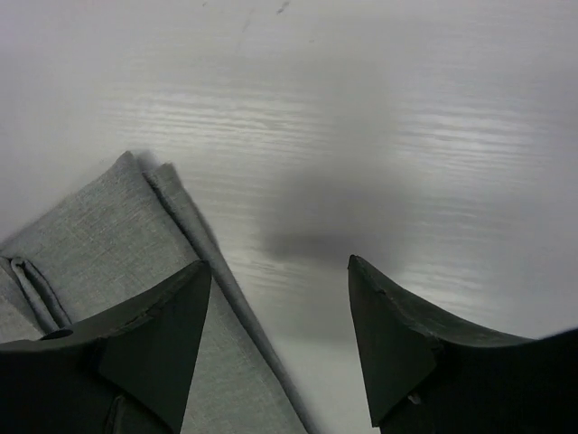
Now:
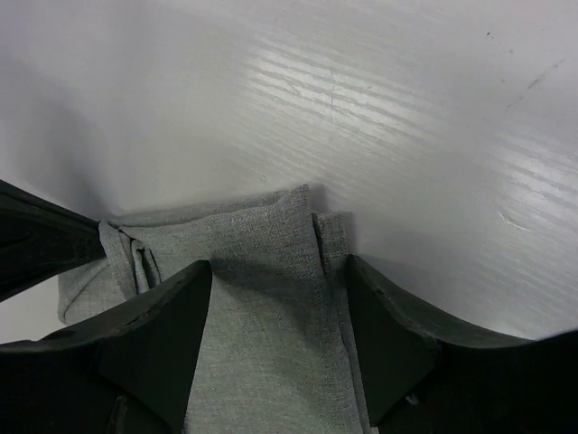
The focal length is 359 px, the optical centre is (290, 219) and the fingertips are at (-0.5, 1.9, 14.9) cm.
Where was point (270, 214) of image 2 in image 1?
[104, 179]
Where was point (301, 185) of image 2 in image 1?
[123, 153]
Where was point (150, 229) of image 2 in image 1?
[19, 237]
